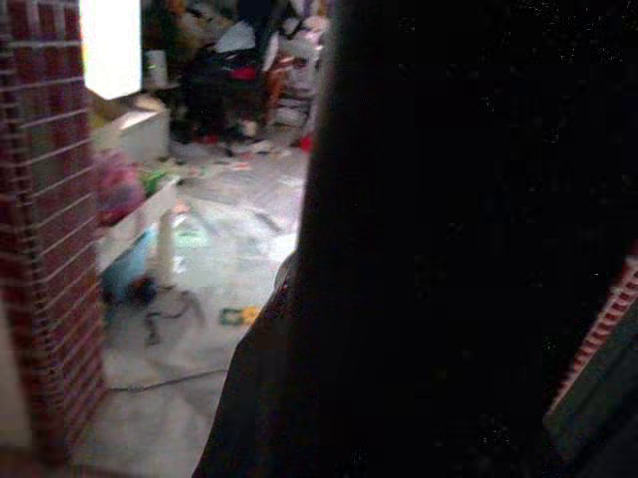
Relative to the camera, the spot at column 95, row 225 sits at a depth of 75.3 cm.
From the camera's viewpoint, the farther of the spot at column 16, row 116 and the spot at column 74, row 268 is the spot at column 74, row 268.
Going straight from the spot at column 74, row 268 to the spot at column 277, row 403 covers 77.9 cm.
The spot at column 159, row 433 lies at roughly 93.3 cm from the camera.
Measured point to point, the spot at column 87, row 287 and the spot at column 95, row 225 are 12.2 cm apart.
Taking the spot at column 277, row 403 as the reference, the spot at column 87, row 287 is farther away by 71.1 cm.
